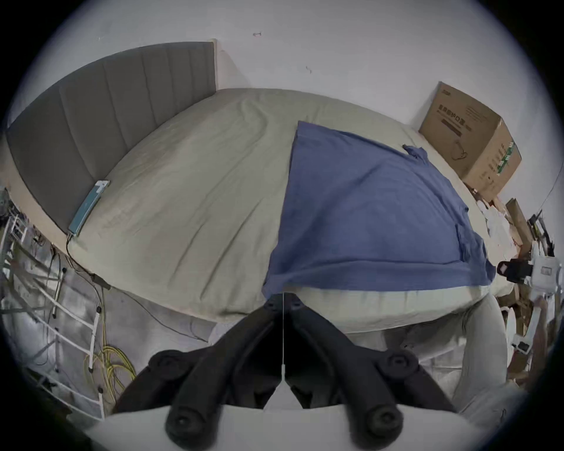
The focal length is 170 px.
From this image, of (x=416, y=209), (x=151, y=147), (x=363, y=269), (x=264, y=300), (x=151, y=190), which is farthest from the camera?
(x=151, y=147)

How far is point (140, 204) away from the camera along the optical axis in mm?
233

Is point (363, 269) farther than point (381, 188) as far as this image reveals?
No

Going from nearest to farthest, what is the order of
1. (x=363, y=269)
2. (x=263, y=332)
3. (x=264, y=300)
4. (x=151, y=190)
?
(x=263, y=332)
(x=264, y=300)
(x=363, y=269)
(x=151, y=190)

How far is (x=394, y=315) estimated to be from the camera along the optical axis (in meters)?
0.17

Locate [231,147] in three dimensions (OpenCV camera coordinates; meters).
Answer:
(-0.118, -0.182, 0.345)

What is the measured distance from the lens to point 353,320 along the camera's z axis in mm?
170

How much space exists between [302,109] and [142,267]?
28.35 inches

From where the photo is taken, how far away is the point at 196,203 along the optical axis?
24.5 centimetres

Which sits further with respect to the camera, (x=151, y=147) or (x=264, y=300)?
(x=151, y=147)

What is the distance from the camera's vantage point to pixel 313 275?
19.3 centimetres

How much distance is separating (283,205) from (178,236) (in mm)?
165

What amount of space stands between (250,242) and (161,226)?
146 millimetres

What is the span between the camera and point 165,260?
186 millimetres

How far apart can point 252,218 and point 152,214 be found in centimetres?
17.5

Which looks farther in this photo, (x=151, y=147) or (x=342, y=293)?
(x=151, y=147)

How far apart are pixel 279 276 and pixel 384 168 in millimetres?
390

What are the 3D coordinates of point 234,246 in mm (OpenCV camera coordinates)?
(-62, 27, 209)

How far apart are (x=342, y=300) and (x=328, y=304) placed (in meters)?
0.02

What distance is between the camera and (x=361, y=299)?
18.4cm

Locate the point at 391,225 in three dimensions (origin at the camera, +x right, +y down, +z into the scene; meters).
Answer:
(0.195, -0.001, 0.259)

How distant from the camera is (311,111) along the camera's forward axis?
561 millimetres

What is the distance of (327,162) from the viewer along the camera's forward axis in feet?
1.12
